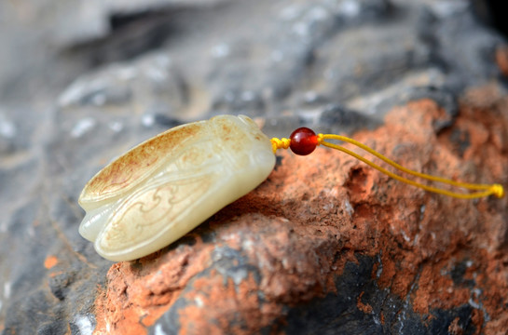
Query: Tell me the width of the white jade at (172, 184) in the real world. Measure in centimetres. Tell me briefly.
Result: Close to 2.5 centimetres.
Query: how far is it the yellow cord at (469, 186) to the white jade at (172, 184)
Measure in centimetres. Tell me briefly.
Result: Straight line: 9.0 centimetres.
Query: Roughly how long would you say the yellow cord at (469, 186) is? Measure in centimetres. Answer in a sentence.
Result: I make the yellow cord at (469, 186) about 7.1 centimetres.
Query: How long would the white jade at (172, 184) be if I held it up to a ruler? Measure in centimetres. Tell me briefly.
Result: Looks like 5.3 centimetres.
